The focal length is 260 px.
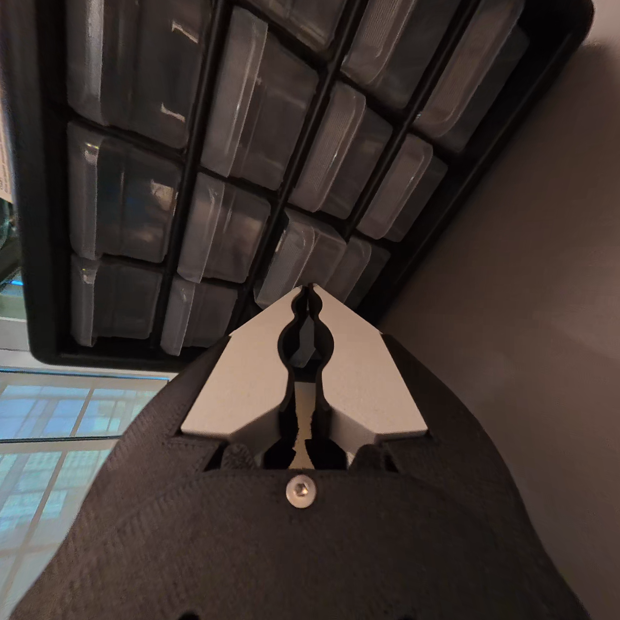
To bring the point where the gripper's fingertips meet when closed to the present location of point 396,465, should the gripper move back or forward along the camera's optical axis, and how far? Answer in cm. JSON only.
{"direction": "back", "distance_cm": 9.5}

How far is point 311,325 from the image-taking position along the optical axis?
197 mm

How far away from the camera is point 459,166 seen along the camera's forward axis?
154 millimetres

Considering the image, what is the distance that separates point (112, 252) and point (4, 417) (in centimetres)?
351.4

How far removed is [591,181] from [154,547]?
193 mm

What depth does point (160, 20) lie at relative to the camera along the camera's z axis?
0.303 ft

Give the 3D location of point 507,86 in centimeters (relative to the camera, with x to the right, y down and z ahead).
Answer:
(10.4, -11.8, 13.7)

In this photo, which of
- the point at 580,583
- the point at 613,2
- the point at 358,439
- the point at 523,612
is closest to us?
the point at 523,612

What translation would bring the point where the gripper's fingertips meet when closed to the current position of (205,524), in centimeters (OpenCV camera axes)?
(-1.8, 5.2, -10.7)

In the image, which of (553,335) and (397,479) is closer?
(397,479)

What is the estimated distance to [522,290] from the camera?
0.427 feet

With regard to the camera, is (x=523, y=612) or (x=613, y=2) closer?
(x=523, y=612)

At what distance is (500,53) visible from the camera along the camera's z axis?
4.97 inches

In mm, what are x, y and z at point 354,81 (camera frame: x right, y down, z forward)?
(20, -104, 118)

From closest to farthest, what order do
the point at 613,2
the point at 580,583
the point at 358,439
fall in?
1. the point at 358,439
2. the point at 580,583
3. the point at 613,2

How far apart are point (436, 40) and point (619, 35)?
0.081 m

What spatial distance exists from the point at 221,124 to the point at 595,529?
213 mm

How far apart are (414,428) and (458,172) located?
0.156 m

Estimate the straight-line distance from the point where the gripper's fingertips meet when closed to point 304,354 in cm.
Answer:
7.7

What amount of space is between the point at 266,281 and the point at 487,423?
144mm

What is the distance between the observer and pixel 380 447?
0.062 meters

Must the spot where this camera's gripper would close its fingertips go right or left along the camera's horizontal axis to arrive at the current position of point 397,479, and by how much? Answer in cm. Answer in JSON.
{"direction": "right", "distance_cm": 1.8}

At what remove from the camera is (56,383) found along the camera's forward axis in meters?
2.666

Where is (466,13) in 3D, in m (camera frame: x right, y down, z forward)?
(0.068, -0.129, 0.113)

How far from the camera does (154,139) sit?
0.112 m

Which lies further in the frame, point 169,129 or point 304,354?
point 304,354

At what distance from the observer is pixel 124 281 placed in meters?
0.145
